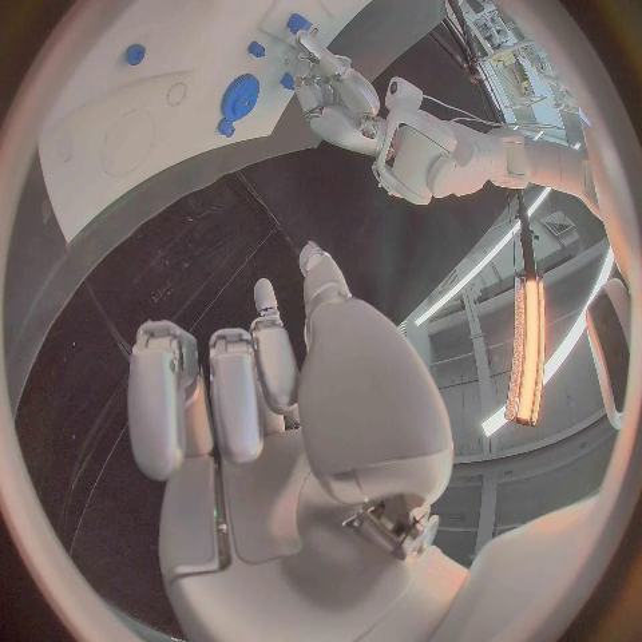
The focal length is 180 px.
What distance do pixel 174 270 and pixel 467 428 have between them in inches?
131.58

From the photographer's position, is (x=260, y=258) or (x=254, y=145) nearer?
(x=254, y=145)

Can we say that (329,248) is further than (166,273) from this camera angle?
Yes

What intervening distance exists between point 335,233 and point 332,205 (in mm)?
135

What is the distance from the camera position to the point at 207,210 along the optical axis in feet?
2.19

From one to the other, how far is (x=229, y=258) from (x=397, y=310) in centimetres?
116.9

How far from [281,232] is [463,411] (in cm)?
302.0

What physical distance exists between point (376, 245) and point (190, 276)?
1.00 meters

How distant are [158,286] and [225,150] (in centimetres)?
55.7

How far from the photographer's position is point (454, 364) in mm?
2337

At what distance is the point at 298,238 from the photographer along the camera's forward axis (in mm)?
1016

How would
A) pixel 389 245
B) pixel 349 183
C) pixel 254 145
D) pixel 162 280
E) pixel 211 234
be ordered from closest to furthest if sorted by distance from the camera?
pixel 254 145 < pixel 162 280 < pixel 211 234 < pixel 349 183 < pixel 389 245

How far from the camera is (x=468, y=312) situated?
83.59 inches

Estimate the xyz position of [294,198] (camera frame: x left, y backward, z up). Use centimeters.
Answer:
(10.9, -89.6, 53.4)

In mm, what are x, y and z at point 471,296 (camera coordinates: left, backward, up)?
(-2414, -2152, 301)

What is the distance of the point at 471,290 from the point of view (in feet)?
7.12

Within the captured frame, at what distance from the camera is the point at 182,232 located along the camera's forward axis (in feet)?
1.95

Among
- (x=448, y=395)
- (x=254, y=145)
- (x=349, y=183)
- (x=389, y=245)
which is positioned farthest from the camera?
(x=448, y=395)

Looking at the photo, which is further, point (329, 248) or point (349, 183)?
point (329, 248)

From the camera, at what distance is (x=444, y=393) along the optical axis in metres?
2.36

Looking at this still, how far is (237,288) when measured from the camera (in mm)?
777

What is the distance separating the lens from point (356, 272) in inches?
44.50

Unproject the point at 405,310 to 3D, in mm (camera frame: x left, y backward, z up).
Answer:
(-699, -1283, 59)
